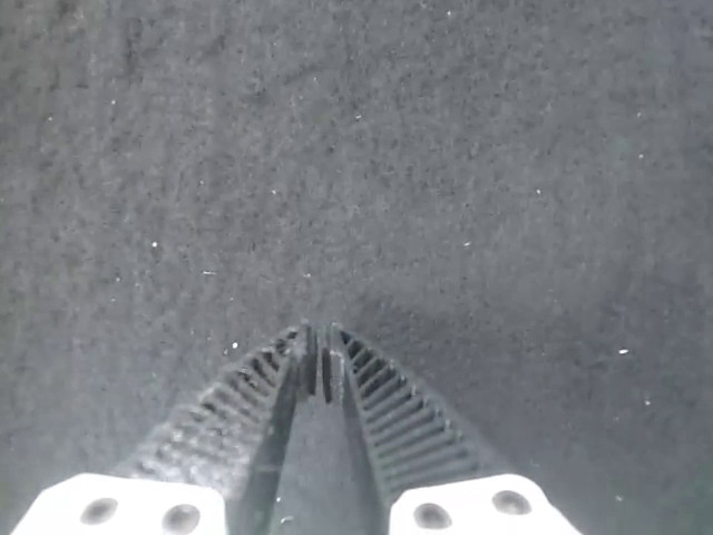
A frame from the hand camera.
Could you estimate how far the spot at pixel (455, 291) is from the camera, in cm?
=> 13.7 cm
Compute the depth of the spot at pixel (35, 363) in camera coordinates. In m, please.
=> 0.149 m
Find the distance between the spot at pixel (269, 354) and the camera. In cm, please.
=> 11.4 cm
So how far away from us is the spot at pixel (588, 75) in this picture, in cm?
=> 13.5 cm
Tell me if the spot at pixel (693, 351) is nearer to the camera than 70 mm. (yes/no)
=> No
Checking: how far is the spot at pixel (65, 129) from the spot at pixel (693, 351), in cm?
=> 18.6 cm
